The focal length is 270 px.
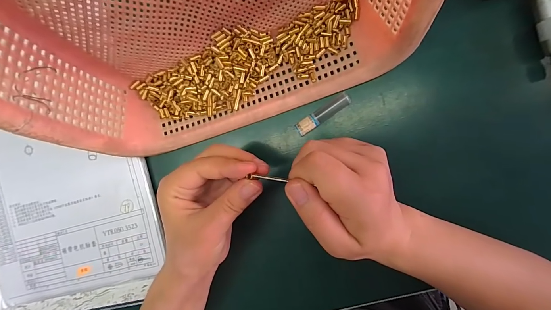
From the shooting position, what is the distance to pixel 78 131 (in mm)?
219

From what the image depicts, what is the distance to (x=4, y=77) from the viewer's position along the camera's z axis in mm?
175

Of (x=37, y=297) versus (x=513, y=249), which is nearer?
(x=513, y=249)

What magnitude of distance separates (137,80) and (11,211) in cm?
22.3

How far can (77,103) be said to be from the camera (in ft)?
0.730

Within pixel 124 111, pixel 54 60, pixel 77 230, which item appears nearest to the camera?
pixel 54 60

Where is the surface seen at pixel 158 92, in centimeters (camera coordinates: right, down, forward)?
(-11.5, -6.2, 26.7)

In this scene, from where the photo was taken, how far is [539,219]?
0.260 meters

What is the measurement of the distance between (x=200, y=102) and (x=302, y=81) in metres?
0.101

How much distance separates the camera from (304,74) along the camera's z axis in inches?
9.72

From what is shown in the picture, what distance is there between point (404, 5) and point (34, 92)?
269mm

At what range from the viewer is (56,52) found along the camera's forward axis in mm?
210

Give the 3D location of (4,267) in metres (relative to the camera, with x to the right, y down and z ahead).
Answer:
(-0.315, 0.131, 0.319)

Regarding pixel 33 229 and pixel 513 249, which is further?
pixel 33 229

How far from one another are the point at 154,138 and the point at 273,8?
167mm

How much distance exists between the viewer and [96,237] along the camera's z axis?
297 millimetres

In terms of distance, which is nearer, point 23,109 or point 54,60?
point 23,109

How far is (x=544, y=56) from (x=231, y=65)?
26.2 centimetres

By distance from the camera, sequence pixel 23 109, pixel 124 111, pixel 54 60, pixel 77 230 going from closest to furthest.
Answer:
pixel 23 109 → pixel 54 60 → pixel 124 111 → pixel 77 230

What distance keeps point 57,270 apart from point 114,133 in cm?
18.7

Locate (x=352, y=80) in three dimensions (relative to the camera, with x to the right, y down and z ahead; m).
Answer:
(0.069, -0.067, 0.241)

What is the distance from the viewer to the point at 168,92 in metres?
0.264

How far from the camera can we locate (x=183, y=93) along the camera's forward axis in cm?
26.2
